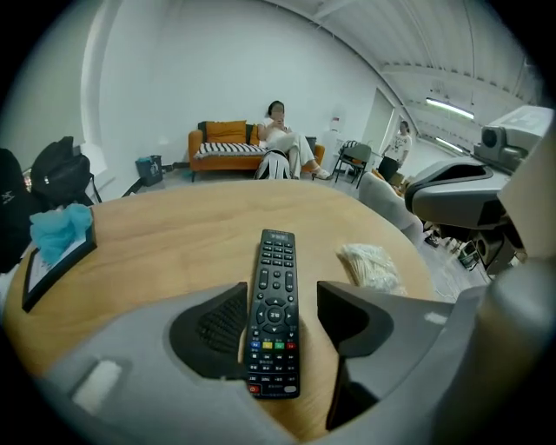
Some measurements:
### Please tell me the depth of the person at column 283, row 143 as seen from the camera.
1.409 m

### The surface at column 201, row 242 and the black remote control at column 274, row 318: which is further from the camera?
the surface at column 201, row 242

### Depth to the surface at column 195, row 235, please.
0.173 m

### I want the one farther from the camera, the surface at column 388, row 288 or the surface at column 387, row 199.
the surface at column 387, row 199

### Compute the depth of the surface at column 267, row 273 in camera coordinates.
0.125 m

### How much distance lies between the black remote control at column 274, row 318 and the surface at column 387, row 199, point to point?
1.365 m

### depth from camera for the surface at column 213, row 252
0.157 m

